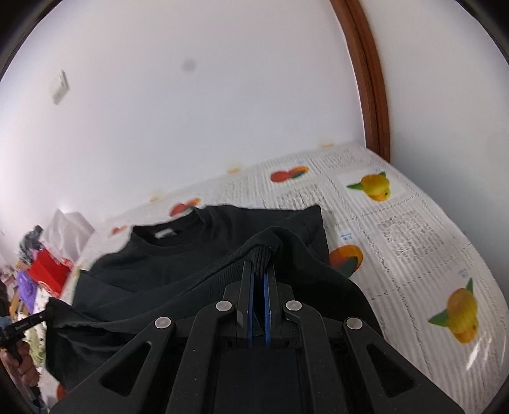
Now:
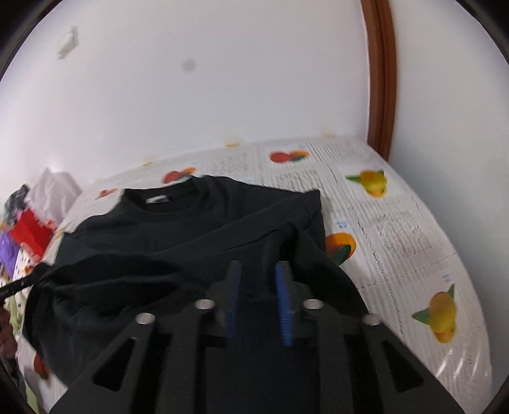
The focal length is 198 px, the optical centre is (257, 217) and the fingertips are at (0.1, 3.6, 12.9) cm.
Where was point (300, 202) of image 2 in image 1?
[299, 219]
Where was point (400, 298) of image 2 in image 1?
[415, 304]
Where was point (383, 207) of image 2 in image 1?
[389, 210]
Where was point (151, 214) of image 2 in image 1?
[160, 248]
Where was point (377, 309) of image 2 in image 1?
[389, 319]
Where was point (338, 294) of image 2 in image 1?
[343, 307]
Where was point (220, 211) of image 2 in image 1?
[225, 239]
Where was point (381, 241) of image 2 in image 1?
[389, 247]
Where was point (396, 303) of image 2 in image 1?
[410, 310]
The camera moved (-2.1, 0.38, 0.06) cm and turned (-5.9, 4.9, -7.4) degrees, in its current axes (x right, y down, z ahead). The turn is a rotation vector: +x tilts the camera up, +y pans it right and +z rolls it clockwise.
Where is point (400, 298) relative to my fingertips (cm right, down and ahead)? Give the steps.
Same point in image 1: (415, 304)
Lens distortion: large, but it mostly cancels out here
With the camera's turn undone = (415, 304) rotated by (5.9, -4.9, 7.4) degrees = (374, 293)
Parallax in x = 374 - 400 = -26 px
Pixels from centre = 374 - 257 = 117 px
Depth = (focal length · move right - pixels from centre · move ahead) / parallax = (198 · (-2.1) - 117 · 0.06) / (-26) = (-415.8 - 7.02) / (-26) = -422.82 / (-26) = 16.3 cm
Right of the camera ≈ 16.1 cm
Down from the camera ≈ 9.1 cm
From the fingertips = (right, down, depth) - fingertips = (16.1, 9.1, 16.3) - (0.1, 3.6, 12.9) = (16.0, 5.5, 3.4) cm
Between the fingers? no
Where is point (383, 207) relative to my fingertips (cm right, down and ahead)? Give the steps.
Same point in image 1: (389, 210)
Lens distortion: large, but it mostly cancels out here
With the camera's turn undone = (389, 210) rotated by (5.9, -4.9, 7.4) degrees = (367, 206)
Parallax in x = 367 - 383 = -16 px
Pixels from centre = 367 - 257 = 110 px
Depth = (focal length · move right - pixels from centre · move ahead) / parallax = (198 · (-2.1) - 110 · 0.06) / (-16) = (-415.8 - 6.6) / (-16) = -422.4 / (-16) = 26.4 cm
Right of the camera ≈ 19.9 cm
Down from the camera ≈ -1.6 cm
From the fingertips = (right, down, depth) - fingertips = (19.9, -1.6, 26.4) - (0.1, 3.6, 12.9) = (19.8, -5.2, 13.5) cm
Between the fingers? no
